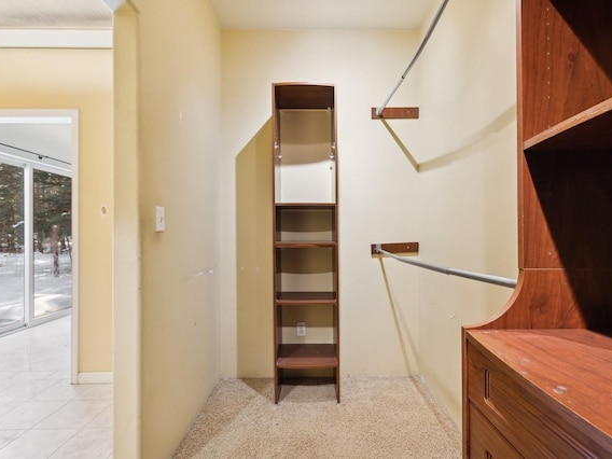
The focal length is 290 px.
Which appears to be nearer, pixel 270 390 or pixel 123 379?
pixel 123 379

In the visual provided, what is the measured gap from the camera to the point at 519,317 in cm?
64

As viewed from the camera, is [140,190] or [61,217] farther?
[61,217]

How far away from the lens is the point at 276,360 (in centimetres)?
189

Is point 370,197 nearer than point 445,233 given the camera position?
No

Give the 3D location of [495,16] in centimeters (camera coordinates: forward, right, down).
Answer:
(123, 83, -93)

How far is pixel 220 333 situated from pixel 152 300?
1.06m

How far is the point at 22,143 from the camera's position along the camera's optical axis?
357 centimetres

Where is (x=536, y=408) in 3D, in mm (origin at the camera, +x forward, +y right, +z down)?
(452, 373, 290)

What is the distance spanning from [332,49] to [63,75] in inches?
84.3

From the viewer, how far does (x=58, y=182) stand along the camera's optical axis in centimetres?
419

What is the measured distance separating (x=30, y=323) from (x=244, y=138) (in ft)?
12.8

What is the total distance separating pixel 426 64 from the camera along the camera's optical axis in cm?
201

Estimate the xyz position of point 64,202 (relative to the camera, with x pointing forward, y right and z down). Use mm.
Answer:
(4110, -3330, -381)

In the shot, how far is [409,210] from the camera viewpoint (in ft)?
7.21

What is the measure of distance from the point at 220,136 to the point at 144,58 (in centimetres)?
96

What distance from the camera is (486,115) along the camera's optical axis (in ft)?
4.30

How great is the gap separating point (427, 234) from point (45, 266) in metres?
4.94

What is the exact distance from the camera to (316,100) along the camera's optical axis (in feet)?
6.77

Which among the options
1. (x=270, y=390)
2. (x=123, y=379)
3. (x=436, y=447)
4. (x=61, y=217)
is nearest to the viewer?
(x=123, y=379)

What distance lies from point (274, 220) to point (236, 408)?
4.01ft

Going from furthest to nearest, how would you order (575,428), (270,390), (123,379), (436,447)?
(270,390) > (436,447) > (123,379) > (575,428)

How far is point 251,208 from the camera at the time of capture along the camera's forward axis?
7.40 ft
